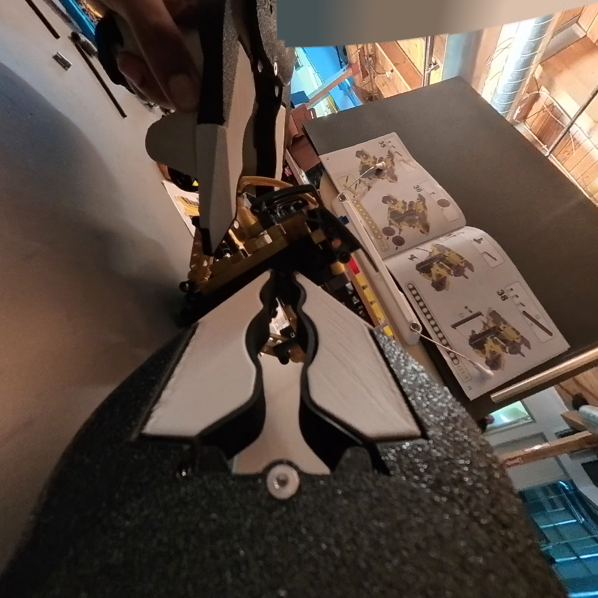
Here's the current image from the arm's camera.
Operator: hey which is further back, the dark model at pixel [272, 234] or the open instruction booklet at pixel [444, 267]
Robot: open instruction booklet
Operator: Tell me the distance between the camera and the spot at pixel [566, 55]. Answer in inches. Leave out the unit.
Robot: 108.2
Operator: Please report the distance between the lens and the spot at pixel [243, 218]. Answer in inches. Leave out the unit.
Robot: 6.9
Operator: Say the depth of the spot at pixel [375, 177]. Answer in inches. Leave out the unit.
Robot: 16.0
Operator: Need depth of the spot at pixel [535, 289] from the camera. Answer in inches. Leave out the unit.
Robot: 13.4
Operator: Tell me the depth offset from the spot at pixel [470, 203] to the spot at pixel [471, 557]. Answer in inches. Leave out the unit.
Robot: -13.5
